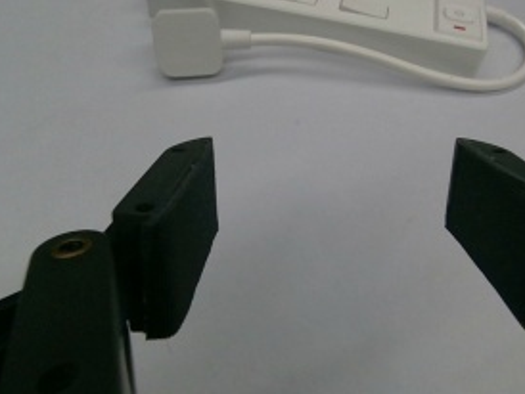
> The white plug less wide than 1 cm? Reply YES or NO. It may not be in the frame, in which case answer 'skip'.
NO
